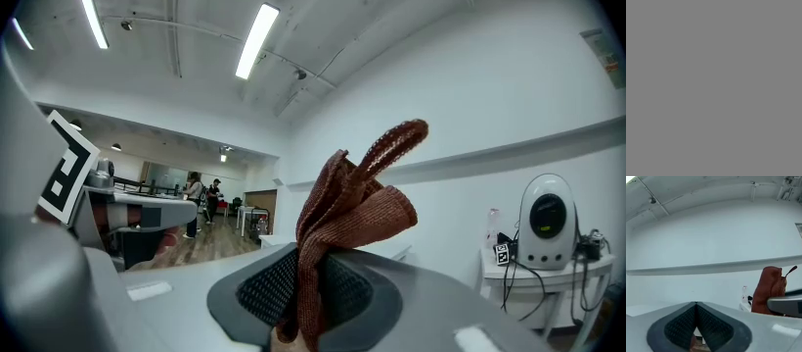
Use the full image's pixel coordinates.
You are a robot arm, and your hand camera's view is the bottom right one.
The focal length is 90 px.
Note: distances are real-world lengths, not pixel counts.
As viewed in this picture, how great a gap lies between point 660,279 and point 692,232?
129.1 cm

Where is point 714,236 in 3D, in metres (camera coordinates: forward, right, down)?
(1.623, 0.021, -0.539)

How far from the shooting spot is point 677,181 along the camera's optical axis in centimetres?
128.9

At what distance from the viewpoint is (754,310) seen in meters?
0.185

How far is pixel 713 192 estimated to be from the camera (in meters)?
1.594

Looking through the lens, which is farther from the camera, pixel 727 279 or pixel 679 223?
pixel 679 223

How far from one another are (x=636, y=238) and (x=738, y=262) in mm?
2886

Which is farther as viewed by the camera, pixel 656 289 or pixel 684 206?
pixel 684 206

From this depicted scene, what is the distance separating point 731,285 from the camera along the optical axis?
1.516 meters

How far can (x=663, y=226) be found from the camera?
1.841 m

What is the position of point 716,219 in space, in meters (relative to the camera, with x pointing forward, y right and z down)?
(1.712, 0.075, -0.941)

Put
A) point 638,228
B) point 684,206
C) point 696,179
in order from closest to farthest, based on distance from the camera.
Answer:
1. point 696,179
2. point 684,206
3. point 638,228

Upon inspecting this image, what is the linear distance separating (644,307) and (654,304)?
0.291m

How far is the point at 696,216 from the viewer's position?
5.873 feet

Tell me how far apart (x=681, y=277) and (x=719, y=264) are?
2.629 ft

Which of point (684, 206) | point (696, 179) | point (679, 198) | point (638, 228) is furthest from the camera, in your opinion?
point (638, 228)

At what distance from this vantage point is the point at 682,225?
1774mm

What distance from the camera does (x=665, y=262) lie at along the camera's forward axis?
1.588 metres

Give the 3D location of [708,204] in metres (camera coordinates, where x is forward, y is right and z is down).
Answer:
(1.849, -0.086, -1.453)

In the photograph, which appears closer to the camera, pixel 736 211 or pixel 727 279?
pixel 727 279

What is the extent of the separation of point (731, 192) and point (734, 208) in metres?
0.382

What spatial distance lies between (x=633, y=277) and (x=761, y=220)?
138.44 inches

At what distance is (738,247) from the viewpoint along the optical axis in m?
1.526
